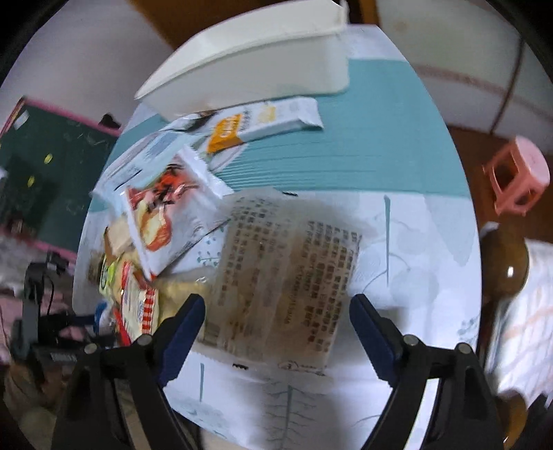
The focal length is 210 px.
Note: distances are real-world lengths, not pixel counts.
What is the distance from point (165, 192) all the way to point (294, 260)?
110 mm

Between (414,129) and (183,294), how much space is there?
0.827 feet

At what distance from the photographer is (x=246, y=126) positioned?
0.193 meters

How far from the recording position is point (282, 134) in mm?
198

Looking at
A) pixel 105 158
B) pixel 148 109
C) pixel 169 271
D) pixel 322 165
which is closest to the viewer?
pixel 322 165

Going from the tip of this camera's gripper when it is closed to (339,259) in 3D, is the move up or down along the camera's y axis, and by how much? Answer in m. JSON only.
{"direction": "up", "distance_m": 0.025}

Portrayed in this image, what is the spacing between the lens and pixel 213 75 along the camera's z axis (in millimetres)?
181

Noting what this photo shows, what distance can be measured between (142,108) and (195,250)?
21.09 inches

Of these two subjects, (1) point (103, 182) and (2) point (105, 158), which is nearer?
(1) point (103, 182)

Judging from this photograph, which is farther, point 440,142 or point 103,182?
point 103,182

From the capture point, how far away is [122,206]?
17.8 cm

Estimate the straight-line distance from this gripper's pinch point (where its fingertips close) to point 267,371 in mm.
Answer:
66

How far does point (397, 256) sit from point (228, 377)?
0.538ft

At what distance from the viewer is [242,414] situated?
0.428 feet

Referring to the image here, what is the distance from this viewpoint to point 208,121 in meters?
0.252

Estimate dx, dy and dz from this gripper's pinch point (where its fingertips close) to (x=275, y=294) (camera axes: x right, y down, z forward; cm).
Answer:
(-0.2, -0.9, -2.7)

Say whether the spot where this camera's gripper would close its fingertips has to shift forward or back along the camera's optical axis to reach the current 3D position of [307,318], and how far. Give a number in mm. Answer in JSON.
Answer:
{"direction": "back", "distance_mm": 28}

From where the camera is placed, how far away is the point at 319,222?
10.9cm

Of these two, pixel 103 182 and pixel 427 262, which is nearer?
pixel 427 262

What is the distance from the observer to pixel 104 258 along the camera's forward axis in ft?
0.769

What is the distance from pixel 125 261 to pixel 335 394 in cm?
22.5

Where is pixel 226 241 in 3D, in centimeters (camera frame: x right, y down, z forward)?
(-2.7, 0.2, 11.0)

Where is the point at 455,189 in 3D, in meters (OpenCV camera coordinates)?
(0.147, -0.040, 0.124)

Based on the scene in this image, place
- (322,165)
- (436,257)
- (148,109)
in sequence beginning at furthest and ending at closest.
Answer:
(148,109)
(322,165)
(436,257)

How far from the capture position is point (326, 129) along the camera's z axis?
181 millimetres

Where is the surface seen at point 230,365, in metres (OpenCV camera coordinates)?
(-0.039, 0.106, 0.150)

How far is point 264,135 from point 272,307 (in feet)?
0.550
